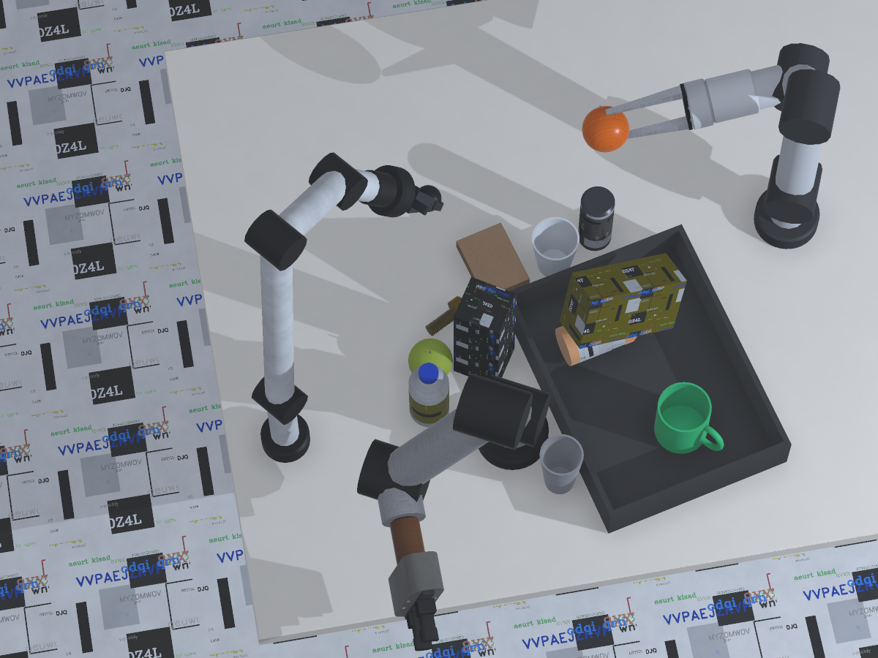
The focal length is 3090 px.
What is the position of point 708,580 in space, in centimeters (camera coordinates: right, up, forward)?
(47.9, -44.7, 548.9)

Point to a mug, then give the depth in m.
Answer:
(685, 419), 4.768 m

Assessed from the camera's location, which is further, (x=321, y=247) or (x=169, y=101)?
(x=169, y=101)

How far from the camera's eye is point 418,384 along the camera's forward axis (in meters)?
4.666

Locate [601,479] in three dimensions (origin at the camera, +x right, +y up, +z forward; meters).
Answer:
(0.248, -0.231, 4.735)

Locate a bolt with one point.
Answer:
[444, 317]

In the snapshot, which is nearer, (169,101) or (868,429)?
(868,429)

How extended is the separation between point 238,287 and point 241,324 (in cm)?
6.3

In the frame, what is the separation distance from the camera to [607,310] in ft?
15.292

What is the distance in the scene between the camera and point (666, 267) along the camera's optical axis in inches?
185.61

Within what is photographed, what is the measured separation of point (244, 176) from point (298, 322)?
0.269m

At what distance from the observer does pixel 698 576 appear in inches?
216.22

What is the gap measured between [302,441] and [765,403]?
70.9cm

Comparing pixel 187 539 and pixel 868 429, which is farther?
pixel 187 539

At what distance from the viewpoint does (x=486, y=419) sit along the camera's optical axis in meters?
4.362

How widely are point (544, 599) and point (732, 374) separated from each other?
2.737 ft

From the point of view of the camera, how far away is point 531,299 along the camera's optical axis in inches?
189.91

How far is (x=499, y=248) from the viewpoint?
4.865 metres

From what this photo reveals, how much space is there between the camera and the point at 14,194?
5.795 m
